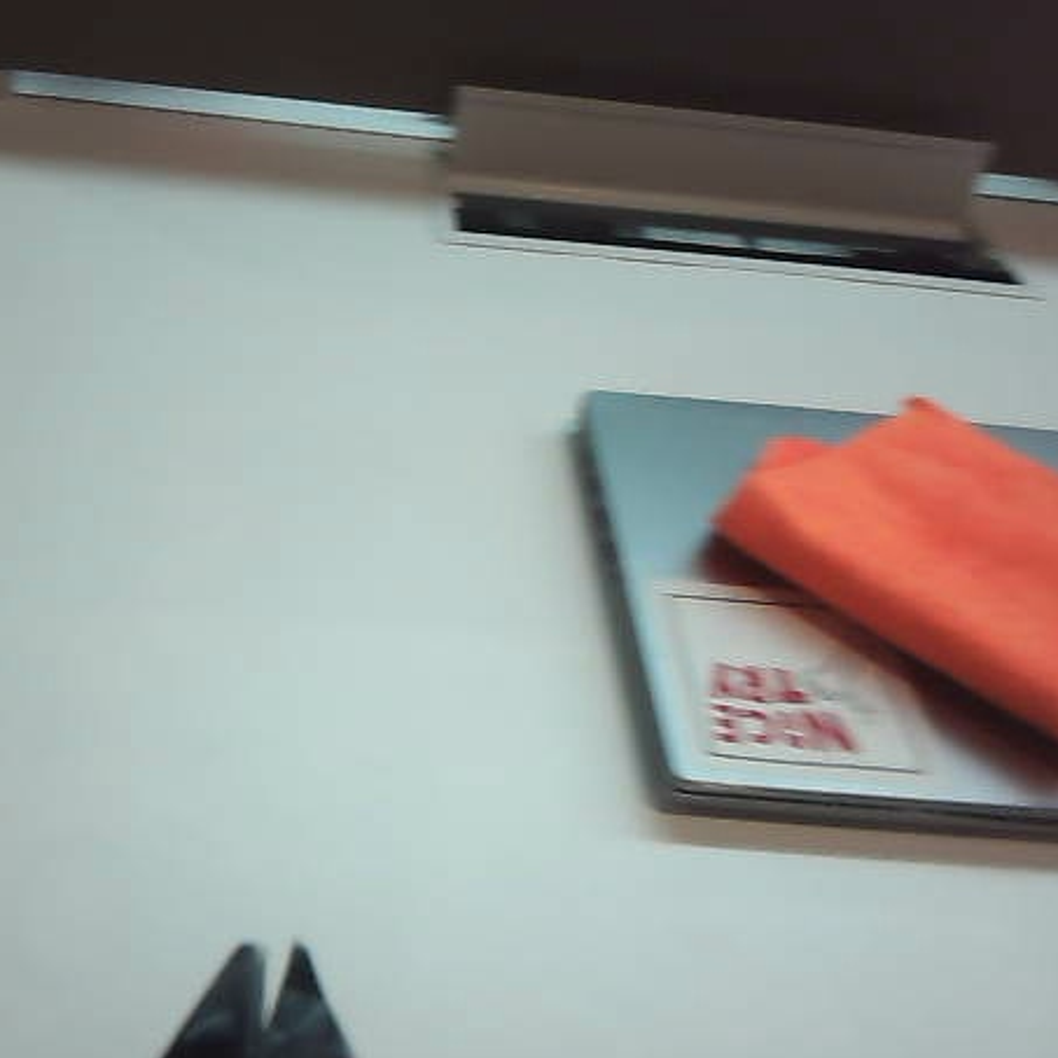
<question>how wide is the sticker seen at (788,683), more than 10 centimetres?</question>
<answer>no</answer>
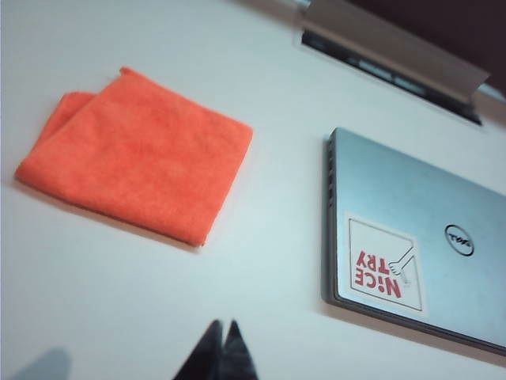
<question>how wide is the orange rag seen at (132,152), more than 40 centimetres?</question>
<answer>no</answer>
